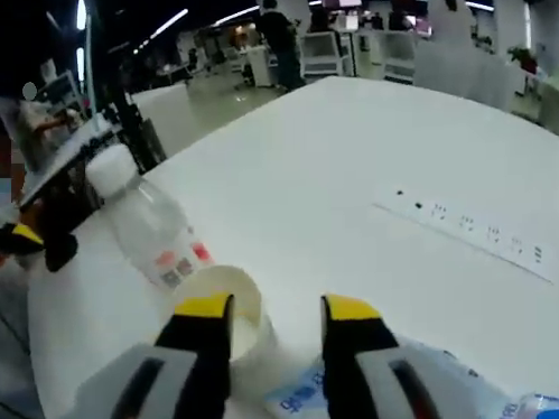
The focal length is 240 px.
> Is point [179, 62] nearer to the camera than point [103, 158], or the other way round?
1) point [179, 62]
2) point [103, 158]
2
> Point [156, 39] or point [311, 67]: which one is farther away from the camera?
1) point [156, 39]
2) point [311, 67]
1
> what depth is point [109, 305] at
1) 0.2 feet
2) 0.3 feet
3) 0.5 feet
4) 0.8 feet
4
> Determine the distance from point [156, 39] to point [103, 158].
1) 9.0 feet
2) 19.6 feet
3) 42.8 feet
2
